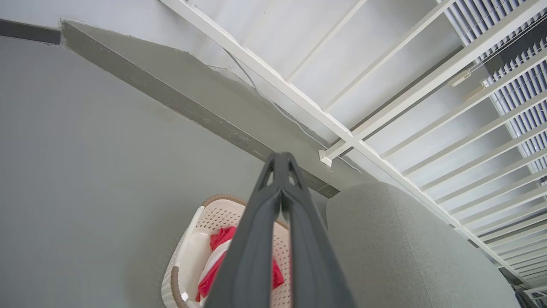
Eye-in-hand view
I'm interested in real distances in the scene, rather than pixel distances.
line length the spot at pixel 495,258 to the spot at pixel 337,172 - 1454 millimeters
measured depth of the spot at pixel 200,252 - 463 millimeters
proximity winner the spot at pixel 495,258 vs the spot at pixel 337,172 - The spot at pixel 337,172
the spot at pixel 474,46 depth estimate - 630 millimeters
the spot at pixel 200,252 to the spot at pixel 474,46 dist - 1000 millimeters
camera proximity the spot at pixel 266,25 vs the spot at pixel 84,256 - The spot at pixel 84,256
